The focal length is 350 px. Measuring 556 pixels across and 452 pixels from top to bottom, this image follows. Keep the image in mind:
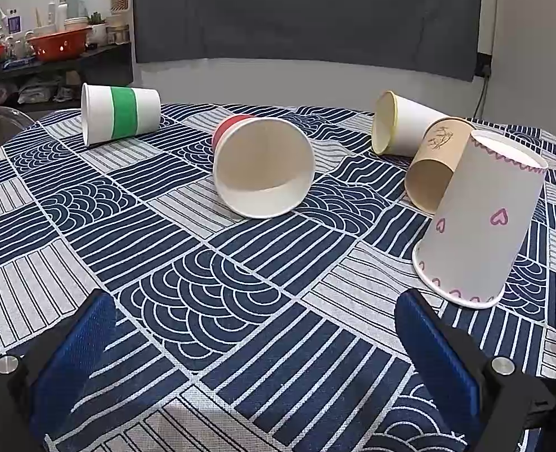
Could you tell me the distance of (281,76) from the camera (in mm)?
1010

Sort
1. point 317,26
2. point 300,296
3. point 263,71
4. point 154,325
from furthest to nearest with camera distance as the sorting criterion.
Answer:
point 263,71 → point 317,26 → point 300,296 → point 154,325

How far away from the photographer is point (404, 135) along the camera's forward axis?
33.7 centimetres

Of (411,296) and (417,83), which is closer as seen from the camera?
(411,296)

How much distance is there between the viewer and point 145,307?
0.177 metres

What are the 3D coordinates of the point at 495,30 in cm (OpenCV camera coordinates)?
(80.0, -66.8, 91.5)

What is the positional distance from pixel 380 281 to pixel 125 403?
0.511 feet

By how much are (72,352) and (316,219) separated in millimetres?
207

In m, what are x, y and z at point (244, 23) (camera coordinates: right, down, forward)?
(-0.093, -0.604, 0.909)

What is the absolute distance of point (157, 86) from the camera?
101.4 cm

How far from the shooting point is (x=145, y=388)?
13.6 centimetres

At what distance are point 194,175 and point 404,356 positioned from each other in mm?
232

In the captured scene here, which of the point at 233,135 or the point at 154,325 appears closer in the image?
the point at 154,325

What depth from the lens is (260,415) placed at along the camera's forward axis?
13.3 centimetres

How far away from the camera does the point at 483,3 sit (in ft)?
2.850

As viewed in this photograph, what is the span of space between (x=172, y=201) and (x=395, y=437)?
228 mm

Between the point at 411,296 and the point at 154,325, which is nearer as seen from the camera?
the point at 411,296

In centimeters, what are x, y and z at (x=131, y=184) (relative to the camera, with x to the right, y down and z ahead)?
(-13.0, -3.6, 28.8)

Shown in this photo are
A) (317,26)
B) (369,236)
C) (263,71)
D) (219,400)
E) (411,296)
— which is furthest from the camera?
(263,71)

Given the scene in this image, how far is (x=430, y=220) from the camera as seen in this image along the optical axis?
27.0cm

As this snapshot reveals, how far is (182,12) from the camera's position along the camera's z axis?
0.877 m

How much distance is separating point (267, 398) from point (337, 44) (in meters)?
1.048

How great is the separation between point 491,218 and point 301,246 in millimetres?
123
